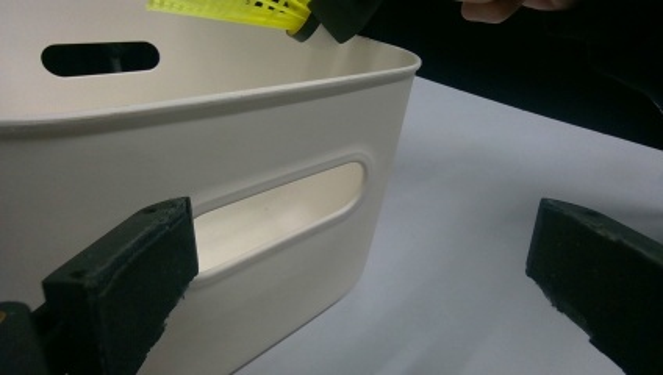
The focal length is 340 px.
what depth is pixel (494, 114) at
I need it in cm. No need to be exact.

58 cm.

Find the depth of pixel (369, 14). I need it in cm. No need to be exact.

15 cm.

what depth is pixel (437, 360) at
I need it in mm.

185 mm.

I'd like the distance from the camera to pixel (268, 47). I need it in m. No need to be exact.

0.25 m.

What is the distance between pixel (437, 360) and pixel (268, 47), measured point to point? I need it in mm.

230 mm.

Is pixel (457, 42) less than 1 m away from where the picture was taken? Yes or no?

Yes.

